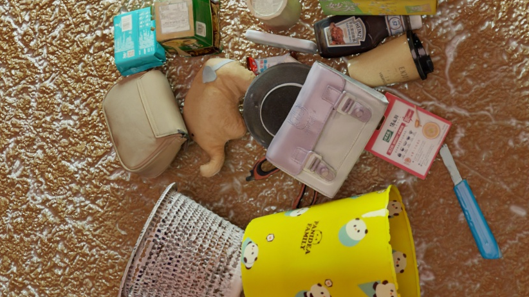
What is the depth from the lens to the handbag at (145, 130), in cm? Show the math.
Edges: (128, 76), (162, 173)
Real size parallel to the image plane: about 19.9 cm
Apparent size = sqrt((162 - 128)^2 + (173 - 76)^2) = 103 px
Focal length: about 590 px
Distance from the camera = focal length * real size / apparent size = 590 * 19.9 / 103 = 114.0 cm
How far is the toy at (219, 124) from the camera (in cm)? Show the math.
Edges: (223, 57), (206, 177)
Real size parallel to the image plane: about 23.2 cm
Apparent size = sqrt((223 - 206)^2 + (177 - 57)^2) = 121 px
Distance from the camera = focal length * real size / apparent size = 590 * 23.2 / 121 = 113.1 cm
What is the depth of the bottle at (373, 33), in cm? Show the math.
Edges: (315, 38), (422, 23)
Real size parallel to the image plane: about 19.9 cm
Apparent size = sqrt((422 - 315)^2 + (38 - 23)^2) = 108 px
Distance from the camera = focal length * real size / apparent size = 590 * 19.9 / 108 = 108.7 cm
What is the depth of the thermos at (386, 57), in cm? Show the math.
Edges: (349, 75), (421, 41)
Real size parallel to the image plane: about 14.3 cm
Apparent size = sqrt((421 - 349)^2 + (75 - 41)^2) = 80 px
Distance from the camera = focal length * real size / apparent size = 590 * 14.3 / 80 = 105.5 cm
